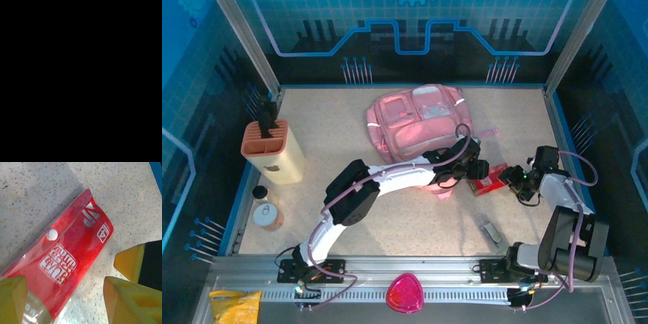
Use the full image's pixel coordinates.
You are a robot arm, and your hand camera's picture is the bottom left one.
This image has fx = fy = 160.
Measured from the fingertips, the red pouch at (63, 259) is 0.085 m away.
